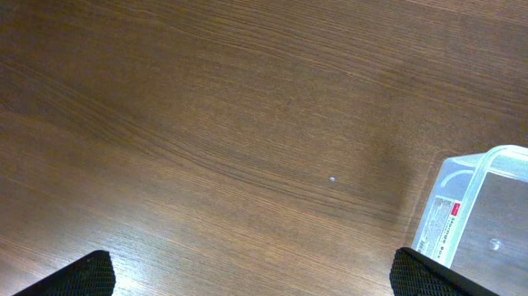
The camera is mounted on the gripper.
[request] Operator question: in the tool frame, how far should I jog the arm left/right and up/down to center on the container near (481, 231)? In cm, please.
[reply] right: 26.5 cm, down: 15.2 cm
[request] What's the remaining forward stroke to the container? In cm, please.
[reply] 20.0 cm
